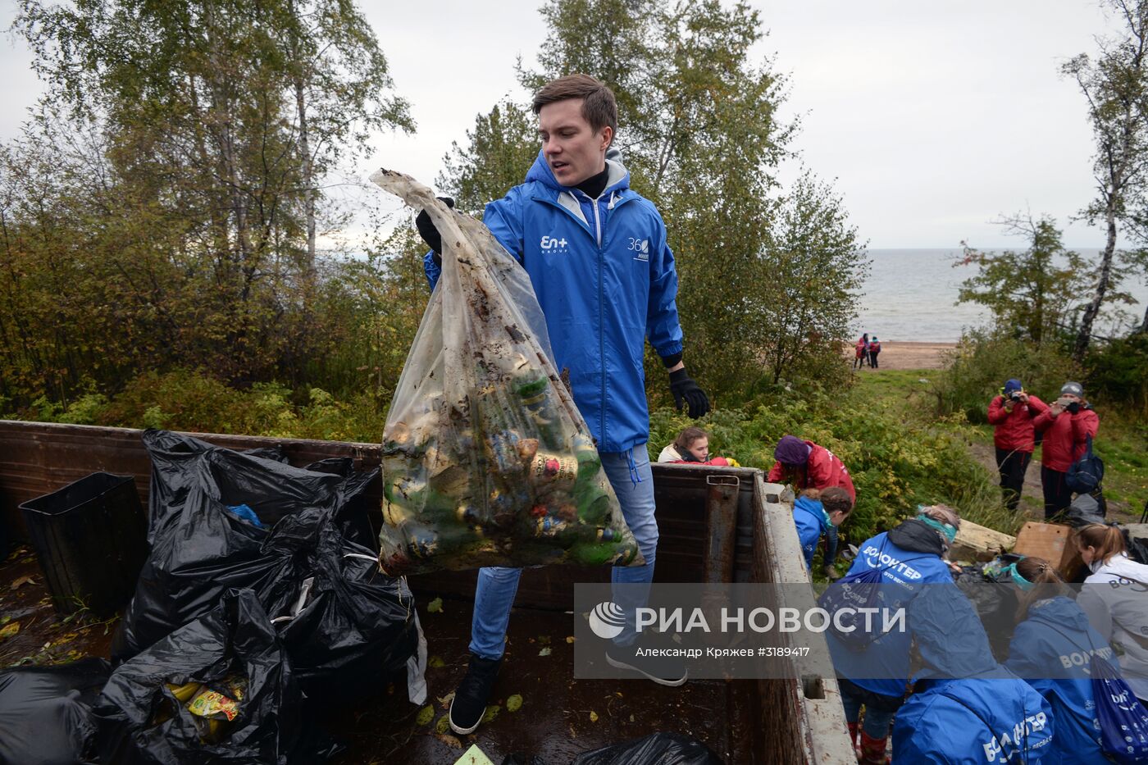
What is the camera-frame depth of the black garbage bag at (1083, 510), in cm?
464.1
